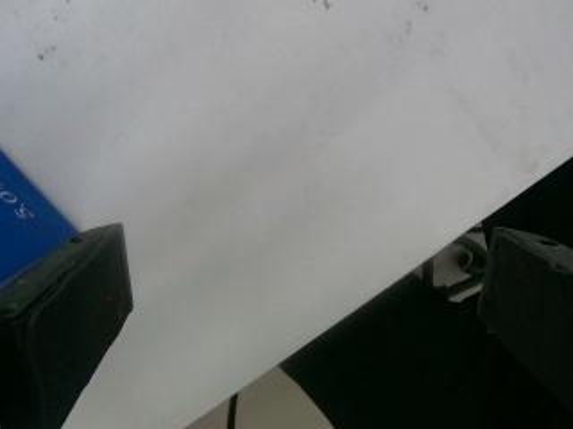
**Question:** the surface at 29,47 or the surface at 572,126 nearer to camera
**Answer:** The surface at 29,47

